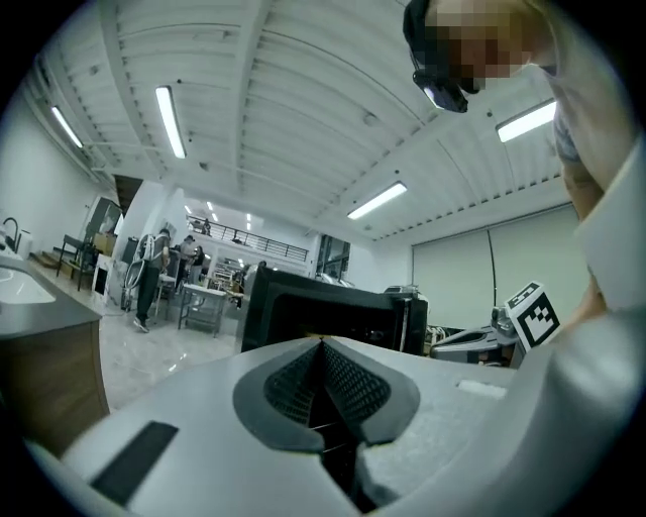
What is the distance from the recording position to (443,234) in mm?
2645

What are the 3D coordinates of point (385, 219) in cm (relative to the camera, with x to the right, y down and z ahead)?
(137.4, -89.3, 318.3)

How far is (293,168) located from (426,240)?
305.6 centimetres

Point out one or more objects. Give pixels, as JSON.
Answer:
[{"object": "fridge", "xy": [324, 313]}]

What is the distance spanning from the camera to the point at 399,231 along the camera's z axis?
3572mm

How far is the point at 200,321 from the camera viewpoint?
2144mm

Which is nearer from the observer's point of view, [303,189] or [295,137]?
[295,137]

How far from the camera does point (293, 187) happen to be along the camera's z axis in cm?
258.6

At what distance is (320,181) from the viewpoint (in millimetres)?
2385

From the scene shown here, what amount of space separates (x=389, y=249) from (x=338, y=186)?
2275 millimetres

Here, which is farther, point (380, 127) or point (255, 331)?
point (380, 127)

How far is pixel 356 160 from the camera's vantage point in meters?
1.85

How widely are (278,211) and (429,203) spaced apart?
3.04 m

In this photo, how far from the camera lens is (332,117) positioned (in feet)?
4.32

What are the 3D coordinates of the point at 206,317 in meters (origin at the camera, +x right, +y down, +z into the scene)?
(-2.160, 1.072, 2.330)

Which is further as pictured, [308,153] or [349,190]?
[349,190]

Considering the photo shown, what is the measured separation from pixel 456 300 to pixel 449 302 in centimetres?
15.0

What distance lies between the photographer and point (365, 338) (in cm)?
37.7
